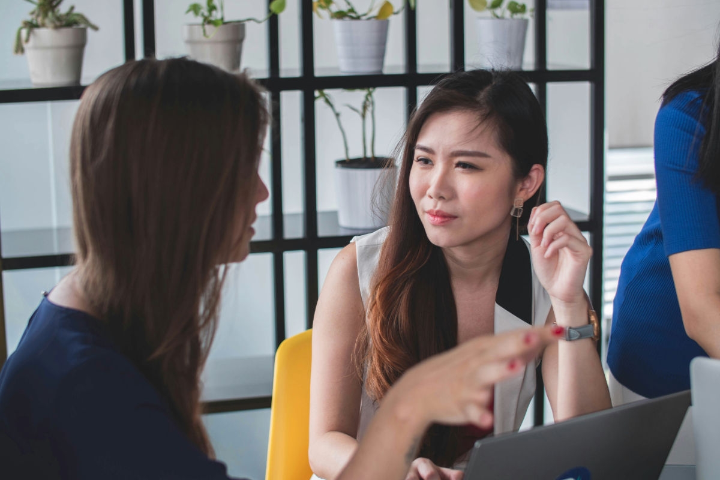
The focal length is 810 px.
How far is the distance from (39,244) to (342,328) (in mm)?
1179

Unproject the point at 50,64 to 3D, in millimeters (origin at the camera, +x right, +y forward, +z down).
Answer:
(-840, 2195, -476)

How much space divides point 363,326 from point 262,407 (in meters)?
0.93

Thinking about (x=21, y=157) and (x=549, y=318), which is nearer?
(x=549, y=318)

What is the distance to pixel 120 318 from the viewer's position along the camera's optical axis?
979mm

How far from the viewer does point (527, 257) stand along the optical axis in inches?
68.6

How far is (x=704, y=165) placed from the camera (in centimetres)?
144

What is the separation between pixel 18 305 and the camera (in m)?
2.64

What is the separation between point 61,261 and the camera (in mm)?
2271

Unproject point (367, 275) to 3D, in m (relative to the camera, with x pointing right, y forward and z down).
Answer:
(0.02, 1.65, 0.07)

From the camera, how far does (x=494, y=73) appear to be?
1.69m

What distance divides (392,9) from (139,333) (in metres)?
1.64

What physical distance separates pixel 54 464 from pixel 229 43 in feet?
5.31

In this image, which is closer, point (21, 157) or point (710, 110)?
point (710, 110)

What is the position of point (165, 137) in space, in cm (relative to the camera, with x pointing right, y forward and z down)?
(-22, 92, -12)

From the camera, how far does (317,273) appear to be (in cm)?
246

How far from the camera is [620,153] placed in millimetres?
3205

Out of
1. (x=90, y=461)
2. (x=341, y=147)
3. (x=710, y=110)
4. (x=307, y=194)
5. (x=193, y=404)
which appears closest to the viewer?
(x=90, y=461)

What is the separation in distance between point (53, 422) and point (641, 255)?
4.00 ft

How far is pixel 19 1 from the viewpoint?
2.52 m

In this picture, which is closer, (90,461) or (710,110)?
(90,461)

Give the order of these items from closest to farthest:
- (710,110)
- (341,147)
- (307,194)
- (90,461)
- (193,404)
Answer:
(90,461) < (193,404) < (710,110) < (307,194) < (341,147)

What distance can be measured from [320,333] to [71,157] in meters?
0.73
